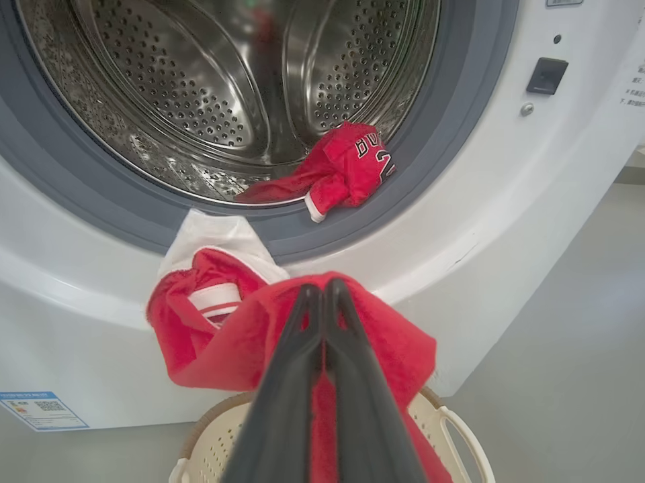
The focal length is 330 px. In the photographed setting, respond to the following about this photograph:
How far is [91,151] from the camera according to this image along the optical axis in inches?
10.21

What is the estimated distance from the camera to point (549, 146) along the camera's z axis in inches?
9.78

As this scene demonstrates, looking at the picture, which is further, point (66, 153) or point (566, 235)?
point (566, 235)

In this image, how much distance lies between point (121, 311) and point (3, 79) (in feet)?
0.619

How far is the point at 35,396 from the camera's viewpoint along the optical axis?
0.343 metres

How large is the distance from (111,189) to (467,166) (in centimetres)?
27.5

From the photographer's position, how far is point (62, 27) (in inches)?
16.37

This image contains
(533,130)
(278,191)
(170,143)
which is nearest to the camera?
(533,130)

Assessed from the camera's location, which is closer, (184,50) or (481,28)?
(481,28)

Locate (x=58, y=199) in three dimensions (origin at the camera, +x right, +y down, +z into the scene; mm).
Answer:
(-183, -29, 225)

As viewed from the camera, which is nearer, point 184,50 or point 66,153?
point 66,153

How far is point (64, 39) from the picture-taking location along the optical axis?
0.419 m

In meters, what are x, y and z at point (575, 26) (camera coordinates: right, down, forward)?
(0.159, -0.136, 0.202)

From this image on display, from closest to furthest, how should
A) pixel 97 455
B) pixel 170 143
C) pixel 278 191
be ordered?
pixel 278 191, pixel 97 455, pixel 170 143

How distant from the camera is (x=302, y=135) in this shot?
573 millimetres

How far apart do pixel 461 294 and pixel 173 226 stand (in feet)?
0.914

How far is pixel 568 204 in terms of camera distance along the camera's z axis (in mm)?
271

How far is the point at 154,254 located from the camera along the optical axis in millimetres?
268

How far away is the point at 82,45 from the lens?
1.495 feet

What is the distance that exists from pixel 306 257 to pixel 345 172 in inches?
3.22

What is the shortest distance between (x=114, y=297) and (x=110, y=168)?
11.2 cm

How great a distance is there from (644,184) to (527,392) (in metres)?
1.347

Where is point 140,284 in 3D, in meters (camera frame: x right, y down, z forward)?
(-0.160, 0.038, 0.284)
